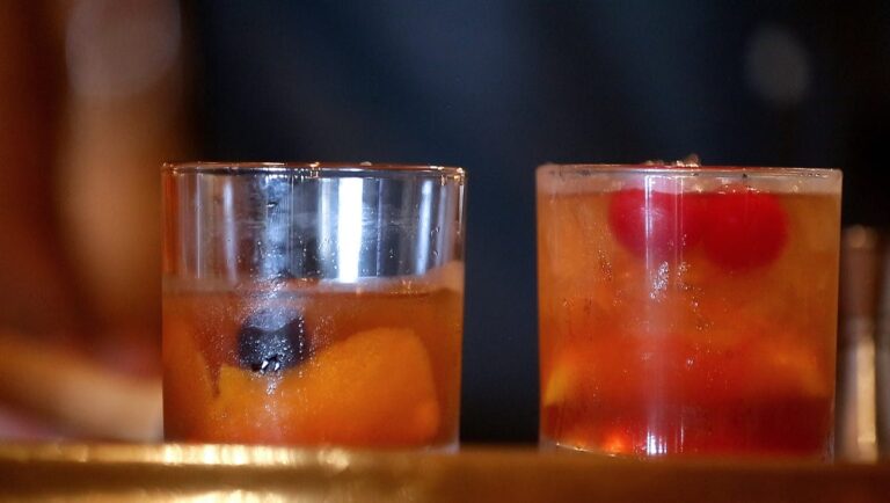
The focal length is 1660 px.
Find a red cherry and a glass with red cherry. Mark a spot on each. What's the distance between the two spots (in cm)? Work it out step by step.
Red cherry: pixel (656, 220), depth ≈ 44.8 cm
Glass with red cherry: pixel (687, 310), depth ≈ 44.7 cm
Gap in the image plane ≈ 2.5 cm
Depth gap = 44.8 - 44.7 = 0.1 cm
Straight-line distance = √(gap in the image plane² + depth gap²) = √(2.5² + 0.1²) = 2.5 cm
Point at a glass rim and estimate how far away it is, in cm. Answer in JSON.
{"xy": [692, 169], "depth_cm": 44.6}
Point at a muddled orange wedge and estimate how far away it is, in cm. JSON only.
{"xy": [333, 398], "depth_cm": 44.7}
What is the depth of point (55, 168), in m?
0.55
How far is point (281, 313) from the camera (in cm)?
44.6
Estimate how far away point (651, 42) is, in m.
0.55
